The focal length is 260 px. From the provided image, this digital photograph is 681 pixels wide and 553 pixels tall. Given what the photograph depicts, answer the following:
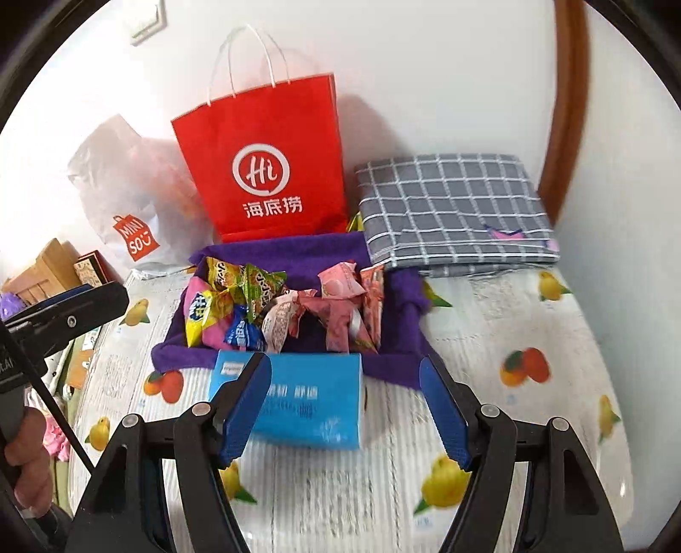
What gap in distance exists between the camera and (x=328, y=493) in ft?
0.673

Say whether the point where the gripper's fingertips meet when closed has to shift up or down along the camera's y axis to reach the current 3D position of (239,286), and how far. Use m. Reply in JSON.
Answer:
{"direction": "up", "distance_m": 0.041}

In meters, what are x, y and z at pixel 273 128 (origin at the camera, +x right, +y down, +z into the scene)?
(-0.093, -0.208, 0.283)

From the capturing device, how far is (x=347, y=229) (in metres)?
0.423

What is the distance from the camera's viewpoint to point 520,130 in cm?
37.6

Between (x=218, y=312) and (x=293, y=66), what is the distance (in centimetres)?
40.5

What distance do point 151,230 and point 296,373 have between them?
354mm

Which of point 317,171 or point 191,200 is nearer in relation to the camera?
point 317,171

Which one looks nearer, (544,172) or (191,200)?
(191,200)

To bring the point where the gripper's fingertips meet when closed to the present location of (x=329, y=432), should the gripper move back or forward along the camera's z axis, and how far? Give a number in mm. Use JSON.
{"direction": "forward", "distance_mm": 71}

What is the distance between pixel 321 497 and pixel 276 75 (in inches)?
23.13

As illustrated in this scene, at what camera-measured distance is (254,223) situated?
1.323 feet

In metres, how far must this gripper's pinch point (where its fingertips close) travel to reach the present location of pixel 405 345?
0.163

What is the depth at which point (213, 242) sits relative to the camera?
0.441 m

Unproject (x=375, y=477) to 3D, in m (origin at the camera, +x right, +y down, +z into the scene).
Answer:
(0.030, 0.189, 0.213)

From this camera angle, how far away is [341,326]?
0.277m

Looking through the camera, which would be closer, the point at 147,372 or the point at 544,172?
the point at 147,372

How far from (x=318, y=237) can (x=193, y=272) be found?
0.252 metres

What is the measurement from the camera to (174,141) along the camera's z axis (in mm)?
378

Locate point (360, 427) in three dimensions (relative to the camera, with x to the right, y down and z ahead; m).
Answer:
(0.013, 0.121, 0.208)

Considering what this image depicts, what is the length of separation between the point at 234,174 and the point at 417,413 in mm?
391

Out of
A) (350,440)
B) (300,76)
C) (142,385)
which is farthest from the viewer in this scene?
(300,76)

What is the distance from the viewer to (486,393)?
0.839 ft

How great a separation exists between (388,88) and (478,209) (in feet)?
0.860

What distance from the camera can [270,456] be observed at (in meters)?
0.234

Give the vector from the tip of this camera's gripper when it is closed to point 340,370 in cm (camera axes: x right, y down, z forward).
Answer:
(-0.6, 3.9, 10.8)

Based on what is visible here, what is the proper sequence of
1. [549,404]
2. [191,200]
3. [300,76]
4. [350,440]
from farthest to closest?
[191,200] > [300,76] > [549,404] > [350,440]
